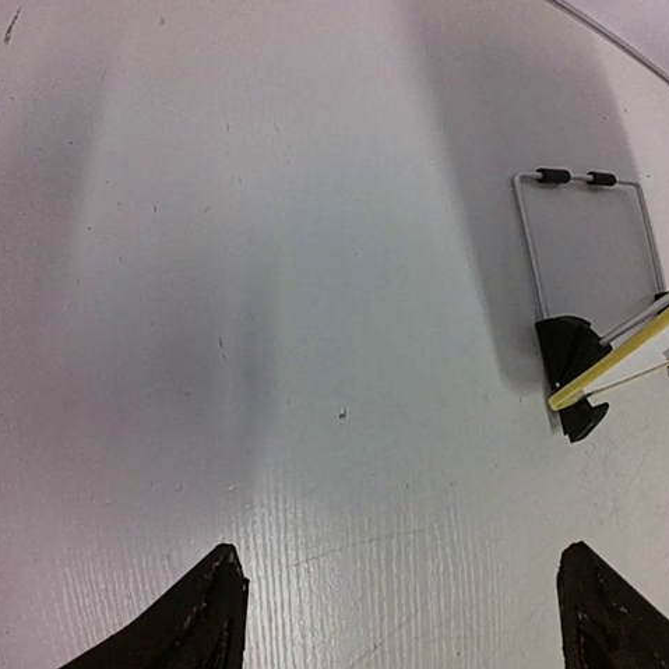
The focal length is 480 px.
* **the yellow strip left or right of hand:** right
